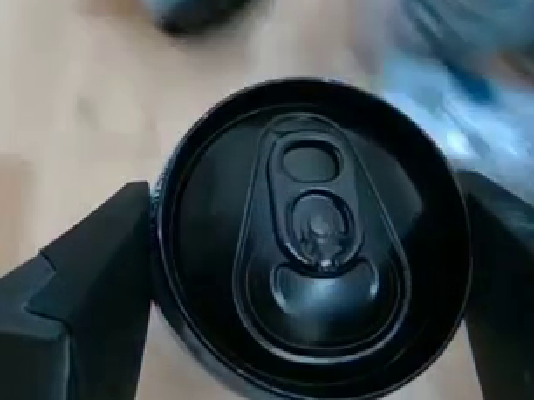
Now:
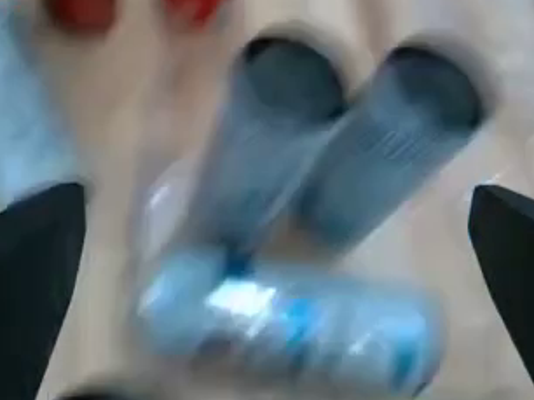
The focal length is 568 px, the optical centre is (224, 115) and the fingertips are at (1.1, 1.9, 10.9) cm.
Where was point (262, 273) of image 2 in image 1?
[506, 94]
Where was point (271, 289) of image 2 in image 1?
[526, 111]
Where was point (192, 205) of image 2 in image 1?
[397, 7]
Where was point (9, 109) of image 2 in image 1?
out of view
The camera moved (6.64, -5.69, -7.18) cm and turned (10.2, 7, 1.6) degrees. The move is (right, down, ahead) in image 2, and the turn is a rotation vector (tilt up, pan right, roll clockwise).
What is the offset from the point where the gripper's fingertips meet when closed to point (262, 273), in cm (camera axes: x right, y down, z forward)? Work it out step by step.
Match in image 1: (506, 94)
Lens distortion: small
Without the rotation = (506, 94) rotated by (-10.2, -7, -1.6) degrees = (427, 188)
Disparity in x = 427 − 262 = 165 px
Pixels from centre = 427 − 224 = 203 px
Depth = (focal length × move right − pixels from centre × move ahead) / disparity = (568 × 6.64 − 203 × (-7.18)) / 165 = (3771.52 − (-1457.54)) / 165 = 5229.06 / 165 = 31.7 cm
Right of the camera = (x − centre x) × depth / focal length = (262 − 224) × 31.7 / 568 = 2.1 cm
Down from the camera = (y − centre y) × depth / focal length = (273 − 115) × 31.7 / 568 = 8.8 cm
From the fingertips = (right, down, depth) − fingertips = (2.1, 8.8, 31.7) − (1.1, 1.9, 10.9) = (1.0, 6.9, 20.8) cm
Between the fingers? no
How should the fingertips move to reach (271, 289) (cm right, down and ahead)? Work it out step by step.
Match in image 1: (526, 111)
Lens distortion: small
Without the rotation = (526, 111) rotated by (-10.2, -7, -1.6) degrees = (446, 203)
Disparity in x = 446 − 271 = 175 px
Pixels from centre = 446 − 224 = 222 px
Depth = (focal length × move right − pixels from centre × move ahead) / disparity = (568 × 6.64 − 222 × (-7.18)) / 175 = (3771.52 − (-1593.96)) / 175 = 5365.48 / 175 = 30.7 cm
Right of the camera = (x − centre x) × depth / focal length = (271 − 224) × 30.7 / 568 = 2.5 cm
Down from the camera = (y − centre y) × depth / focal length = (289 − 115) × 30.7 / 568 = 9.4 cm
From the fingertips = (right, down, depth) − fingertips = (2.5, 9.4, 30.7) − (1.1, 1.9, 10.9) = (1.4, 7.5, 19.8) cm
Between the fingers? no
